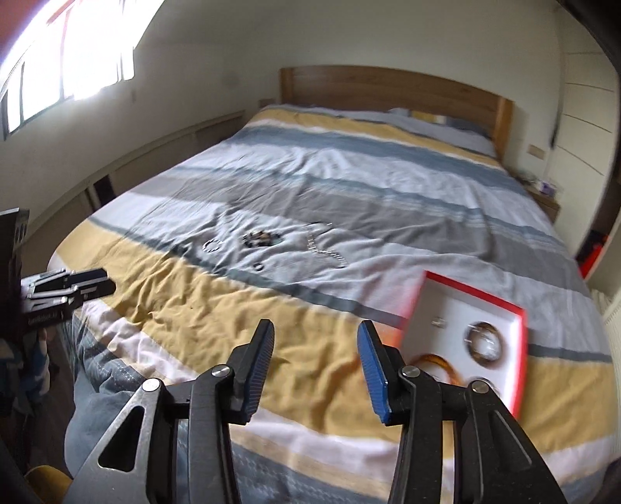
[request] Depth of the surface at 282,75 from the viewer (inches)?
[reply] 59.6 in
[request] How far is the surface at 182,144 from me, looking through this camera (inches)?
[reply] 57.0 in
[request] Looking at this photo, is the surface at 366,387 or the surface at 425,297 farther from where the picture was taken?
[reply] the surface at 425,297
[request] Distance of the surface at 211,232 from the lens (inches)?
[reply] 19.7 in
